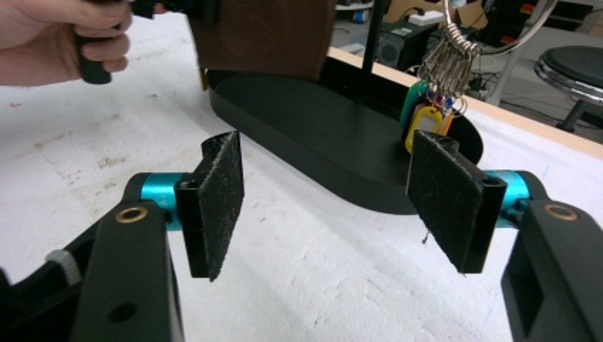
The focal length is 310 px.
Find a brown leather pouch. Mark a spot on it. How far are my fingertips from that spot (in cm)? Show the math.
Where the fingertips would meet: pixel (325, 188), depth ≈ 11.2 cm
Brown leather pouch: pixel (269, 36), depth ≈ 23.1 cm
Ahead = object depth - fingertip depth = 23.1 - 11.2 = 11.9 cm
Right of the fingertips ≈ -3.3 cm
Down from the fingertips ≈ -10.7 cm
Total distance = √(ahead² + right² + down²) = √(11.9² + (-3.3)² + (-10.7)²) = 16.3 cm
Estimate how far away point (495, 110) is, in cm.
38.7
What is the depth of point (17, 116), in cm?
31.0
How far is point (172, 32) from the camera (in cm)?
50.9
